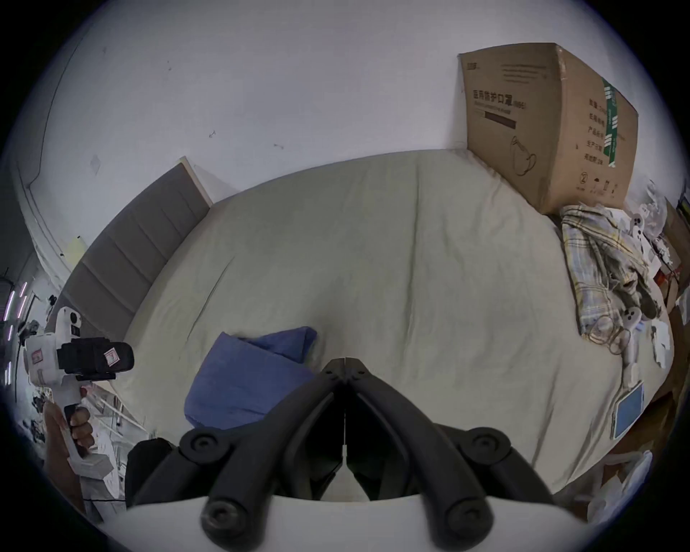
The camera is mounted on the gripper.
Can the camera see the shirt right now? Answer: Yes
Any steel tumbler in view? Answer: No
